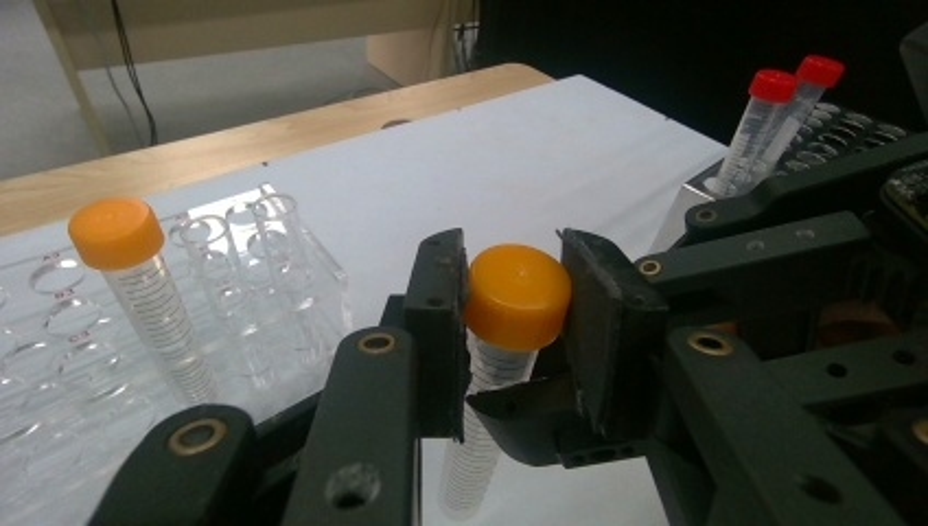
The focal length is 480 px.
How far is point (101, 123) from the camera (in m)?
1.30
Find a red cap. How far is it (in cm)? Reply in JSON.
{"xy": [819, 71], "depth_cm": 27.1}
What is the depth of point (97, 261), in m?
0.13
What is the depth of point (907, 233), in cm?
9.2
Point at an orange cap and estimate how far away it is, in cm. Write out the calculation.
Pixel: (114, 229)
Edges: (100, 200), (133, 266)
Apparent size = √((133 - 100)² + (266 - 200)²) = 74 px
Physical size ≈ 2.1 cm
Distance = focal length × physical size / apparent size = 480 × 2.1 / 74 = 13.6 cm
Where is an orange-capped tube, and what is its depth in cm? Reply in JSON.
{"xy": [517, 303], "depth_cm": 9.3}
